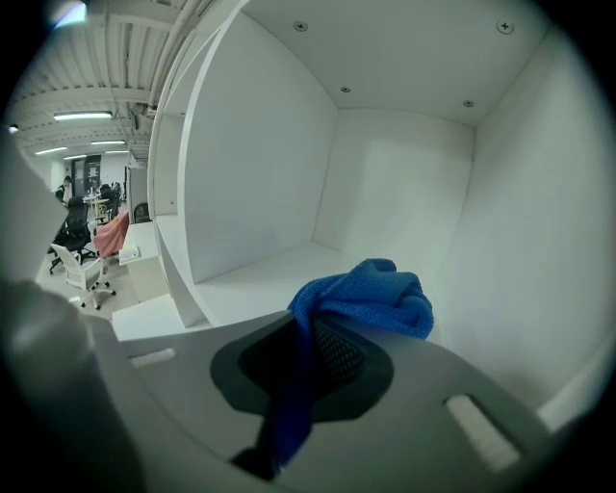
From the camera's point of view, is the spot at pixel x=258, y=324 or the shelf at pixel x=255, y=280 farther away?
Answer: the shelf at pixel x=255, y=280
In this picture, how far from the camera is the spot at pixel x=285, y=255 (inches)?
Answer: about 9.4 inches
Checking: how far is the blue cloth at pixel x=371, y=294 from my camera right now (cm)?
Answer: about 9.9 centimeters
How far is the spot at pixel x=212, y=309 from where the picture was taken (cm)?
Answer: about 10.8 centimeters
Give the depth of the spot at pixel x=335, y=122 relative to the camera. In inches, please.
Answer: about 9.3 inches
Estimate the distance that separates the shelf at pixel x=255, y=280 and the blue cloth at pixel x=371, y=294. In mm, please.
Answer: about 125 millimeters
